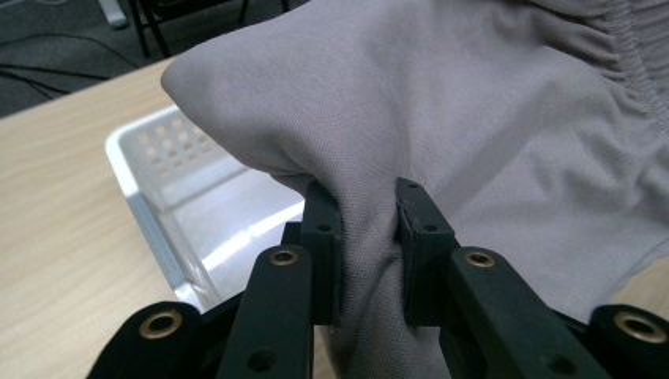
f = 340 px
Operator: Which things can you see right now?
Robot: I can see grey fabric, a white plastic basket, a light wood table, black gripper fingers, dark cables and some dark legs on the floor.
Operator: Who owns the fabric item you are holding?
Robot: I can't tell from the photo.
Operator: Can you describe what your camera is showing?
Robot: My black gripper is pinching a grey piece of fabric above a light wooden table, with a white plastic basket partly behind it and a dark floor in the background.
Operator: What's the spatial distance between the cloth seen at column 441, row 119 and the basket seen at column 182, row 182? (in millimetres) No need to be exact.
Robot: 290
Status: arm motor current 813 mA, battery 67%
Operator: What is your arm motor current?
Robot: 813 mA
